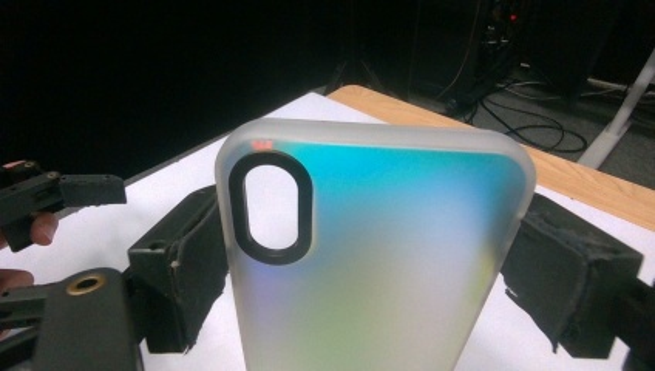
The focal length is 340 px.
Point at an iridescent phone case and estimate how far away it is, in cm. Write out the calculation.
Pixel: (360, 299)
Edge pixels: (227, 245), (509, 245)
Apparent size = 509 - 227 = 282 px
Physical size ≈ 6.5 cm
Depth = focal length × physical size / apparent size = 340 × 6.5 / 282 = 7.8 cm
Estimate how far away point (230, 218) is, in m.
0.075
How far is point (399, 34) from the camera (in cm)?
138.7
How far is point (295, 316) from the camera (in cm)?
8.8
